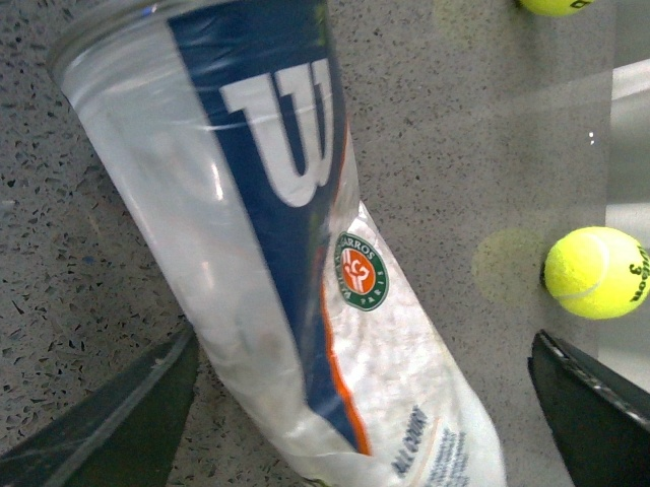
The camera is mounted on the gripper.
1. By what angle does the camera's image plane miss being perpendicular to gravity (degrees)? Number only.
38
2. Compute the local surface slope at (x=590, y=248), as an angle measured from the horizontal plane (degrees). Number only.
84
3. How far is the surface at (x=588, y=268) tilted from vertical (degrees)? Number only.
3
